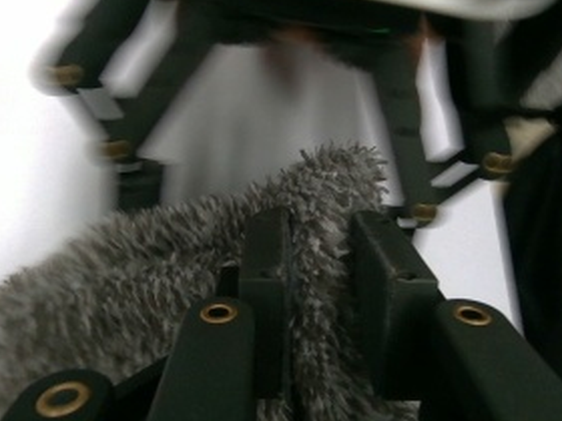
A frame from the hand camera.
Q1. Distance between the cloth located at (157, 275) and the spot at (448, 341) please
Reply in plain English.
A1. Somewhere around 6.1cm.

Q2. does the spot at (346, 253) sit further than 5cm away from the lens
True or false?
A2. true

Q3. How distant is the spot at (7, 201) from the spot at (346, 253)? Reply in plain English.
A3. About 13.1cm, straight-line.

Q4. Find the distance between the spot at (448, 341) and the camera. Reply in plain English.
A4. Roughly 6.1cm from the viewpoint.

